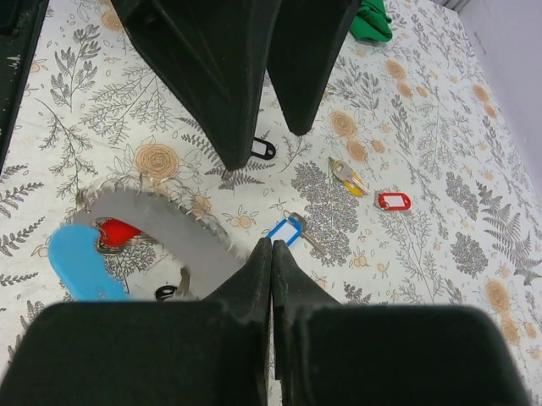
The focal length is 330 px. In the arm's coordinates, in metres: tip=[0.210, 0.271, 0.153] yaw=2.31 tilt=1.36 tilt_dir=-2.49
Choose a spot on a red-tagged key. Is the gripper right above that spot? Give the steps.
Red-tagged key: pixel (117, 233)
Spot straight below the gripper: (206, 304)
Gap right in the picture ≈ -0.076 m
Gap up in the picture ≈ 0.045 m
Picture right, in the arm's axes = (cos(yaw), sin(yaw)) = (cos(2.31), sin(2.31)) = (-0.674, 0.739)
Picture up, in the arm's axes = (-sin(yaw), cos(yaw)) = (-0.739, -0.674)
Move = gap right * picture right + gap up * picture up = -0.076 * (-0.674, 0.739) + 0.045 * (-0.739, -0.674) = (0.018, -0.086) m
Goal = tip + move = (0.210, 0.271) + (0.018, -0.086) = (0.228, 0.185) m
Distance to move = sqrt(0.018^2 + (-0.086)^2) = 0.088 m
Lined up (within 0.02 m)? 0.088 >= 0.02, so no
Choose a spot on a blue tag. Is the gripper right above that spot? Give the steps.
Blue tag: pixel (286, 232)
Spot straight below the gripper: (206, 304)
Gap right in the picture ≈ 0.070 m
Gap up in the picture ≈ 0.073 m
Picture right, in the arm's axes = (cos(yaw), sin(yaw)) = (cos(2.31), sin(2.31)) = (-0.674, 0.739)
Picture up, in the arm's axes = (-sin(yaw), cos(yaw)) = (-0.739, -0.674)
Move = gap right * picture right + gap up * picture up = 0.070 * (-0.674, 0.739) + 0.073 * (-0.739, -0.674) = (-0.101, 0.003) m
Goal = tip + move = (0.210, 0.271) + (-0.101, 0.003) = (0.109, 0.274) m
Distance to move = sqrt((-0.101)^2 + 0.003^2) = 0.101 m
Lined up (within 0.02 m)? 0.101 >= 0.02, so no
